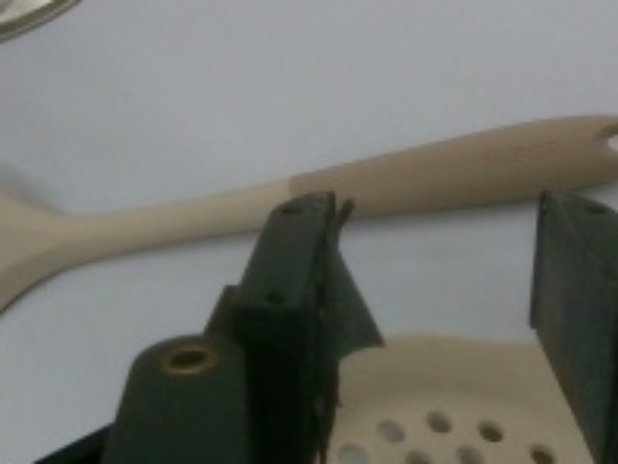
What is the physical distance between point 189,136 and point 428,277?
10.9 centimetres

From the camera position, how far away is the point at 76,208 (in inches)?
9.66

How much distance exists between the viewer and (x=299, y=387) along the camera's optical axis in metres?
0.078

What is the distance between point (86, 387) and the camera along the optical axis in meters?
0.203

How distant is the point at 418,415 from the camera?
16.2 centimetres

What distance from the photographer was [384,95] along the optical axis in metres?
0.250

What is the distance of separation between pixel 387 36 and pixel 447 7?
2.9 cm

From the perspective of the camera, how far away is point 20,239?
0.224 meters

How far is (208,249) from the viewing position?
0.732 feet

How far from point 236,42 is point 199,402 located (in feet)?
0.780

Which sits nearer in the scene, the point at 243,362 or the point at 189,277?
the point at 243,362

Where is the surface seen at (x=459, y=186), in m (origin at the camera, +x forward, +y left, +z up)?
(0.204, -0.046, 0.014)

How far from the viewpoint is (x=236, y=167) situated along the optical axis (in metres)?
0.243

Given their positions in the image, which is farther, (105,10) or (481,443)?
(105,10)

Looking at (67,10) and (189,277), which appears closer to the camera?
(189,277)

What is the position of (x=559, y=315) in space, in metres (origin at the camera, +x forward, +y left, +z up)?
(0.095, -0.036, -0.012)

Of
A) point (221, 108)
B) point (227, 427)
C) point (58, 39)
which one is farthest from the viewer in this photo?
point (58, 39)

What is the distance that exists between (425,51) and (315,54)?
1.73 inches

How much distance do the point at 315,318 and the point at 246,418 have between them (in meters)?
0.019

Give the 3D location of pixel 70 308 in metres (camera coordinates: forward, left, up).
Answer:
(0.220, 0.073, -0.024)

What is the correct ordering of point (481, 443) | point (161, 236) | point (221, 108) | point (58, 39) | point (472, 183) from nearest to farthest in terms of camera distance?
point (481, 443) → point (472, 183) → point (161, 236) → point (221, 108) → point (58, 39)

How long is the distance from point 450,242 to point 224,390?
0.147 metres

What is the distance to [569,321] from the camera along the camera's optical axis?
91 mm
